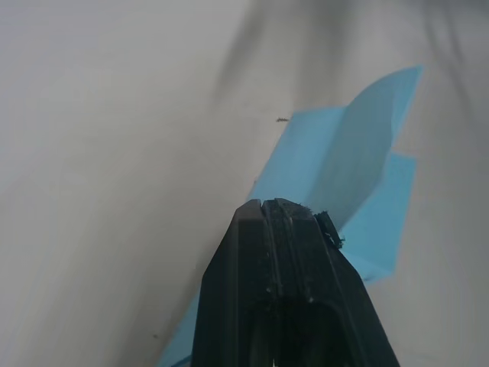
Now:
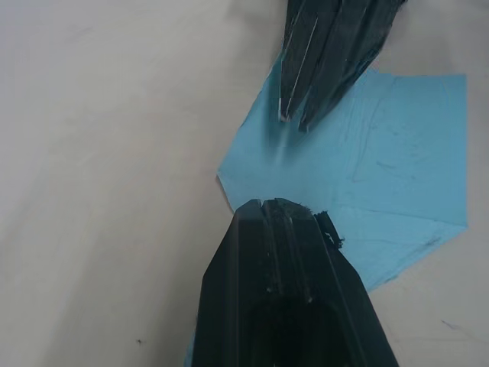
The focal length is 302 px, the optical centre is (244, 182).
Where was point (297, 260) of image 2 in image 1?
on the gripper
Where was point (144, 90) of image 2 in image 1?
[163, 109]
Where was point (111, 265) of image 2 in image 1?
[133, 248]
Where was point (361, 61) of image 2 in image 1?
moved
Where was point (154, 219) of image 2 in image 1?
[170, 216]
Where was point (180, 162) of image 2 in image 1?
[192, 173]
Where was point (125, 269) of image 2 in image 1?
[145, 252]
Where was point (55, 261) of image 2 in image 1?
[84, 241]
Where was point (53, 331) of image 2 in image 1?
[83, 295]
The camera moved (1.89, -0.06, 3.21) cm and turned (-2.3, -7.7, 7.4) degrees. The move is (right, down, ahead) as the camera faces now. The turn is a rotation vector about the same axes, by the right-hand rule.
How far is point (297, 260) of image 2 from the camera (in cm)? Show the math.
In image 1: it moves with the camera, so can't triangulate
Depth by eye ≈ 6.2 cm
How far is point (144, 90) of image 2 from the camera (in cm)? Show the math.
In image 1: (163, 109)
Lens distortion: small
Without the rotation = (163, 109) rotated by (2.3, 7.7, -7.4) degrees = (195, 107)
Shift in x = 195 − 144 = 51 px
Pixels from centre = 195 − 244 = -49 px
Depth = (focal length × move right − pixels from centre × move ahead) / shift = (302 × 1.89 − (-49) × 3.21) / 51 = (570.78 − (-157.29)) / 51 = 728.07 / 51 = 14.3 cm
